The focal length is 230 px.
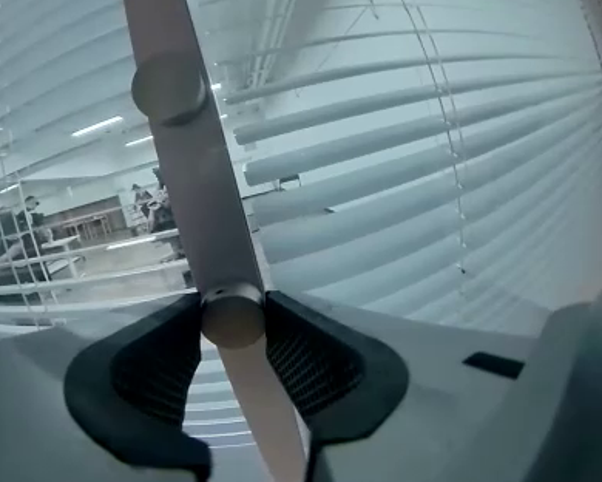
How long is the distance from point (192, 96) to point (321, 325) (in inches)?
3.92

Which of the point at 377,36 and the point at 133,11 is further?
the point at 377,36

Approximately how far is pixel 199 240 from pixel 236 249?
17 mm

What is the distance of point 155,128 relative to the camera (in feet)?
0.26

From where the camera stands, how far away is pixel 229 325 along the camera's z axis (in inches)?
3.90

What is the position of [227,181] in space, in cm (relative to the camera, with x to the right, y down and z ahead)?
(-3.1, -2.5, 9.5)

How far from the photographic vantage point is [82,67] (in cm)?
8.3

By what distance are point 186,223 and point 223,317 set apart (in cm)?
4.4

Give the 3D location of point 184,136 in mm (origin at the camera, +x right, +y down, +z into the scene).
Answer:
(-49, -44, 84)

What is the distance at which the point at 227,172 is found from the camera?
3.71 inches

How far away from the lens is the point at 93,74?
0.292 feet

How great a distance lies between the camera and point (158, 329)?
68 millimetres

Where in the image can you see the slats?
(434, 173)

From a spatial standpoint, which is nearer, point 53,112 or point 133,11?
point 133,11

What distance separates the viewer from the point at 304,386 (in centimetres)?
8.9

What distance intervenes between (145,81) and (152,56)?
1.6cm

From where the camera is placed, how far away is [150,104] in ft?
0.23

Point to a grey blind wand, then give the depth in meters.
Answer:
(187, 173), 0.089 meters
